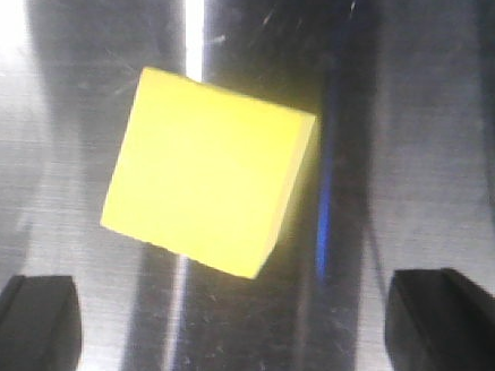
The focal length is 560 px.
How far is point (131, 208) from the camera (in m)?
0.197
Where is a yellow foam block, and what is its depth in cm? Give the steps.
Location: (211, 156)
Edge pixels: (120, 150), (288, 199)
Size in pixels = √((288 − 120)² + (199 − 150)²) = 175 px
Actual size ≈ 6.1 cm
Distance = focal length × actual size ÷ size in pixels = 560 × 6.1 ÷ 175 = 19.5 cm
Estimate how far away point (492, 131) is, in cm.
22.6
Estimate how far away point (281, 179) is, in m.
0.187
